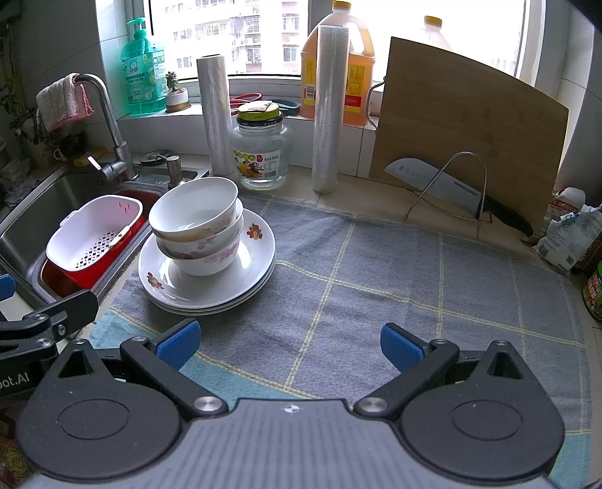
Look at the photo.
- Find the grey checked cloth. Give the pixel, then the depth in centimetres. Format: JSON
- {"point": [376, 271], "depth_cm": 37.7}
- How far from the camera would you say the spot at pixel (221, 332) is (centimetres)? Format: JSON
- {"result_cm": 30.8}
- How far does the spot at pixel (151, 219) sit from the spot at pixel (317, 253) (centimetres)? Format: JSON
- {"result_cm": 22.7}
